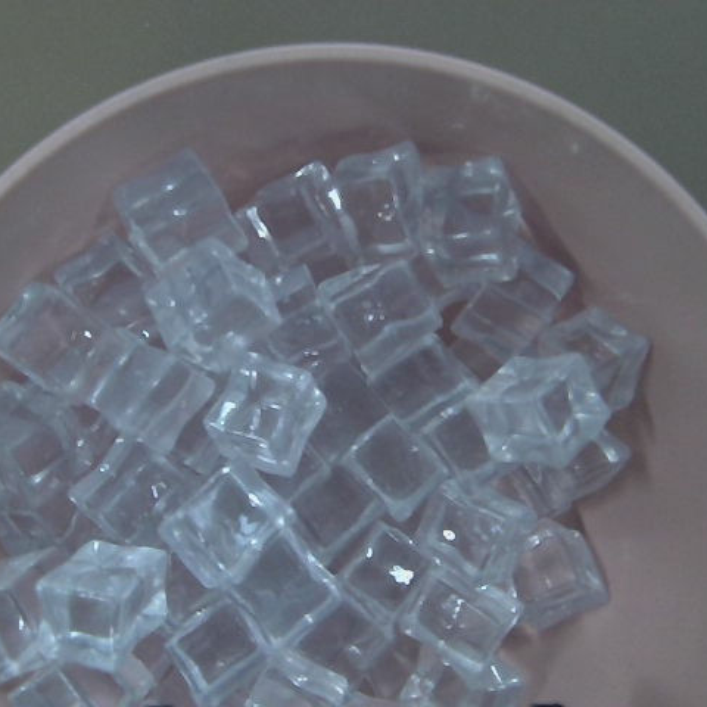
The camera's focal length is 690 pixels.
<question>Turning the picture 90 degrees anticlockwise into portrait, which half would hold the ice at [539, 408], the bottom or top?
A: bottom
B: top</question>
<answer>B</answer>
<question>If an object at the centre and the pink bowl at [679, 530] were listed from left to right, would the pink bowl at [679, 530] be listed after or before the centre object?
A: after
B: before</question>
<answer>A</answer>
<question>Say someone nudges the ice straight away from the middle of the picture. Would it slide right or left?
A: left
B: right</question>
<answer>B</answer>
